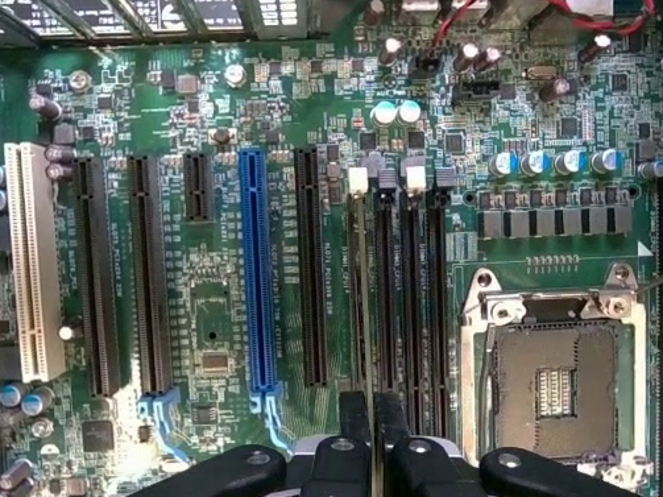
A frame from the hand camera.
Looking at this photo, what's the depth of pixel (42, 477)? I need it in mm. 201
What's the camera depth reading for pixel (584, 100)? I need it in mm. 206
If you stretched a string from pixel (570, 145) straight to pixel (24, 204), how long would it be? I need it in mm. 208
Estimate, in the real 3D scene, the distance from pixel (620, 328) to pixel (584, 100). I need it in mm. 93
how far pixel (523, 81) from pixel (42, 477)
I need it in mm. 247
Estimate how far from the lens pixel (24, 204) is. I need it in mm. 185
